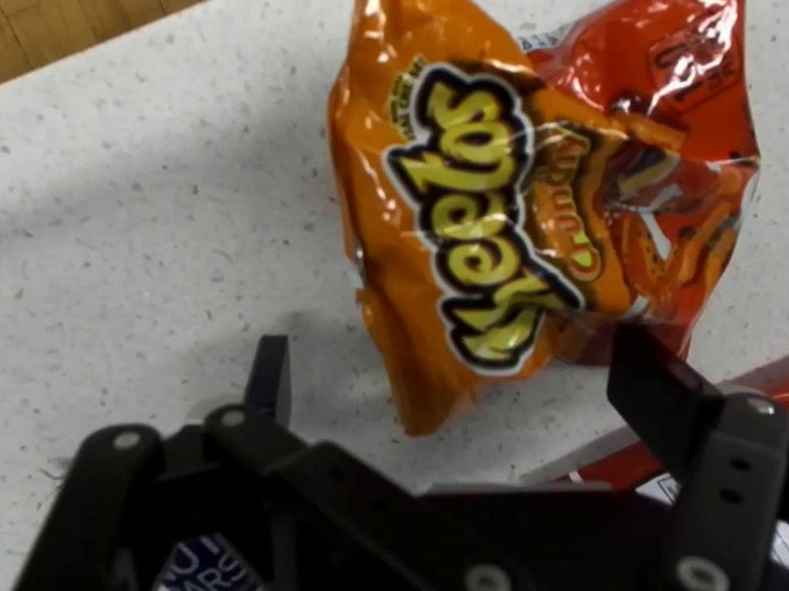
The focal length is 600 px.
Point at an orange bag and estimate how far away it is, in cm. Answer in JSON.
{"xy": [549, 162], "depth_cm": 11.7}
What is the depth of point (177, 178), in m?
0.168
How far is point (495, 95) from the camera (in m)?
0.116
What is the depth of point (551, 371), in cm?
19.4
